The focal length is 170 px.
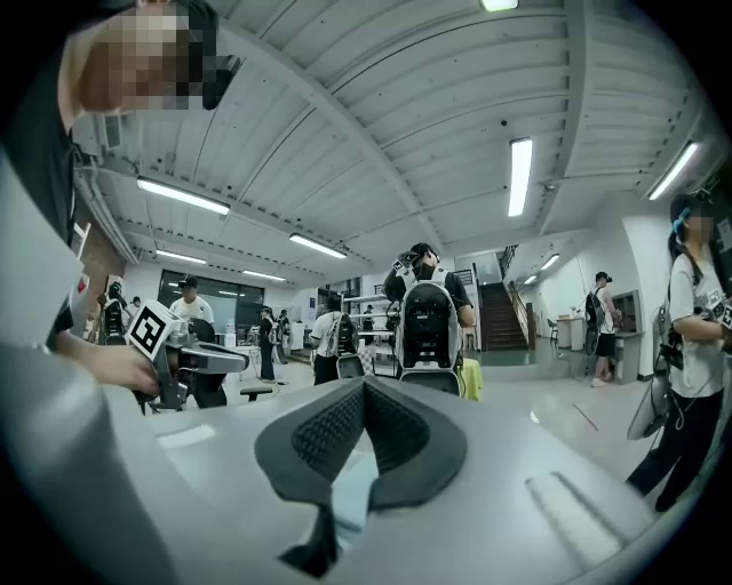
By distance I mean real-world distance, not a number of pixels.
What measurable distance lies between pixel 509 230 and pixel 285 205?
404.3 cm

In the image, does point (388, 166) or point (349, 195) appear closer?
point (388, 166)

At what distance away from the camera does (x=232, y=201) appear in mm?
1913

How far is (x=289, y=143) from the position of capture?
1.322 meters

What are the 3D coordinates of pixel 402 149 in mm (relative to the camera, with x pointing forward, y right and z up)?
(1455, 375, 1491)

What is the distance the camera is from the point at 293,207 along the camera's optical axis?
7.615 feet

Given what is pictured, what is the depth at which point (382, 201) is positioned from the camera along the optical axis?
7.513 feet

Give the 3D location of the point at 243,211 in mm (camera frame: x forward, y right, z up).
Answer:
(2050, -1774, 1178)

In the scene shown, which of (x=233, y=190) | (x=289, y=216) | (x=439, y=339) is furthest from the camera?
(x=289, y=216)

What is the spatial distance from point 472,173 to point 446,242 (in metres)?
1.891

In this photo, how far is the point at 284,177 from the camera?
1758mm

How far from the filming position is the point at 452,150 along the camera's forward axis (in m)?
1.391

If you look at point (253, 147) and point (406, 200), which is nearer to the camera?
point (253, 147)

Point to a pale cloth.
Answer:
(347, 503)

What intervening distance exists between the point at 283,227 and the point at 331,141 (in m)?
1.670

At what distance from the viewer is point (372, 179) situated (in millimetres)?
1900

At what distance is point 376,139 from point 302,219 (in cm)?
175.4

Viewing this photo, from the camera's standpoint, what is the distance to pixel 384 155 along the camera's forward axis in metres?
1.504
